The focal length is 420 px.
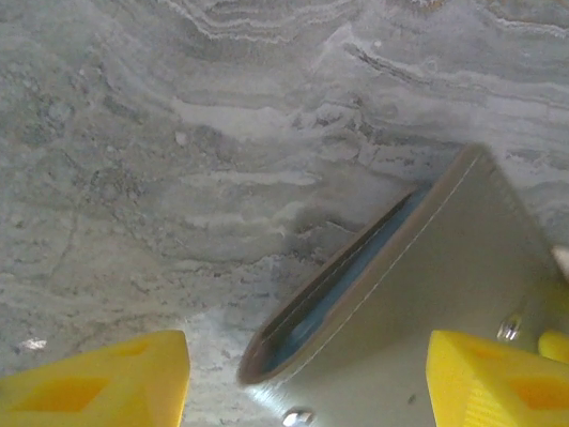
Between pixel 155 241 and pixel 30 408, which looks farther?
pixel 155 241

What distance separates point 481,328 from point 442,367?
3.6cm

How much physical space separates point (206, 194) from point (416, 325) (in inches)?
2.35

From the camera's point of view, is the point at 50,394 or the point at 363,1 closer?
the point at 50,394

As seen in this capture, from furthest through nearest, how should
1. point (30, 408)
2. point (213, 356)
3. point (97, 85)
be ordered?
point (213, 356) > point (97, 85) > point (30, 408)

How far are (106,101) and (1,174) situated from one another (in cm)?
2.5

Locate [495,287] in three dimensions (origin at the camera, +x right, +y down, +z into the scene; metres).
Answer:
(0.057, 0.020, 0.112)

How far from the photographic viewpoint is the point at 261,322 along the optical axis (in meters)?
0.114

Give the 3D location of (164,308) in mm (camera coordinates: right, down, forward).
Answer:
(-29, 23, 104)

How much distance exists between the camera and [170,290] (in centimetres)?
10.4

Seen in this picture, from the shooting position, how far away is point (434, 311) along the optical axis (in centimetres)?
10.4

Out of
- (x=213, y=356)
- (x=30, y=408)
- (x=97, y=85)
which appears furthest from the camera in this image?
(x=213, y=356)

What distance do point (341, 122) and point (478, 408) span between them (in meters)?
0.068

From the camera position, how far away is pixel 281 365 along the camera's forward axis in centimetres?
9.1

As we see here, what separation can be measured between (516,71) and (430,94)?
0.098ft

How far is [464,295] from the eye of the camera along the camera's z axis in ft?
0.352

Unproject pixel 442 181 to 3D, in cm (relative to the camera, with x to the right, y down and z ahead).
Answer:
(3.8, -0.8, 10.0)

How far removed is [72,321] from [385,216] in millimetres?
82

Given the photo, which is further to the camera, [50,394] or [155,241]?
[155,241]

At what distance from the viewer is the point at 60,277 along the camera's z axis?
9.5 cm

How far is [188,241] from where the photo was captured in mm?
101

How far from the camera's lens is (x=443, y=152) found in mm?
116

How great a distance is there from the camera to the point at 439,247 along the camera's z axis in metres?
0.100
